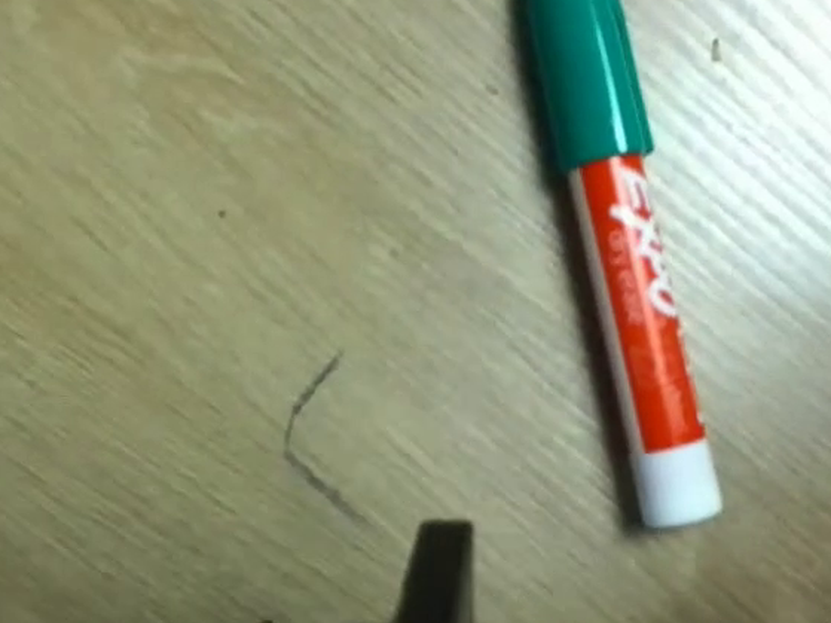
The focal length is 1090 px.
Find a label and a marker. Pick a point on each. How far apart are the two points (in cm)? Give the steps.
Label: at (611, 180), depth ≈ 23.8 cm
Marker: at (579, 28), depth ≈ 23.4 cm
Gap in the image plane ≈ 3.3 cm
Depth gap = 23.8 − 23.4 = 0.4 cm
Distance = √(gap in the image plane² + depth gap²) = √(3.3² + 0.4²) = 3.3 cm
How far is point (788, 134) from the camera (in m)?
0.25
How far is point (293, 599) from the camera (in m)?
0.25
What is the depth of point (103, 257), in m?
0.25
